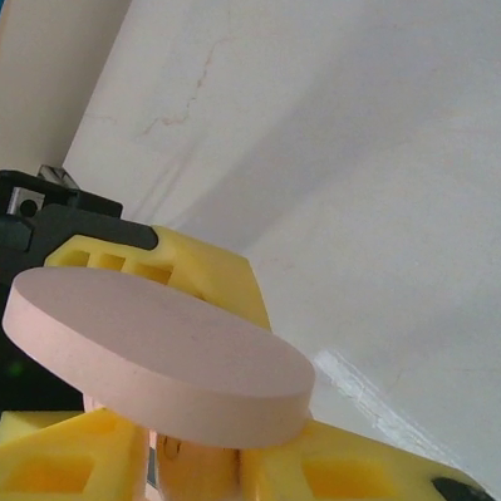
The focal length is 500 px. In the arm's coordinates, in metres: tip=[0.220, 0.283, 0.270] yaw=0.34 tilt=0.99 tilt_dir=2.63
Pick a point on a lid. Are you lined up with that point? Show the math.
Lid: at (156, 353)
Going straight down, the gripper lands at: (196, 423)
Offset right in the image: about 0.011 m (measured in the arm's xy plane; from this camera angle, the point appears left of the landing spot)
Offset up in the image: about 0.013 m
Image right, in the arm's axes = (cos(yaw), sin(yaw)) = (cos(0.34), sin(0.34)) = (0.943, 0.333)
Image up, in the arm's axes = (-sin(yaw), cos(yaw)) = (-0.333, 0.943)
Move = offset right * image right + offset up * image up = 0.011 * (0.943, 0.333) + 0.013 * (-0.333, 0.943) = (0.006, 0.016) m
Target = tip + move = (0.220, 0.283) + (0.006, 0.016) = (0.226, 0.299) m
Length of the move = sqrt(0.006^2 + 0.016^2) = 0.017 m
Lined up (within 0.02 m)? 0.017 < 0.02, so yes
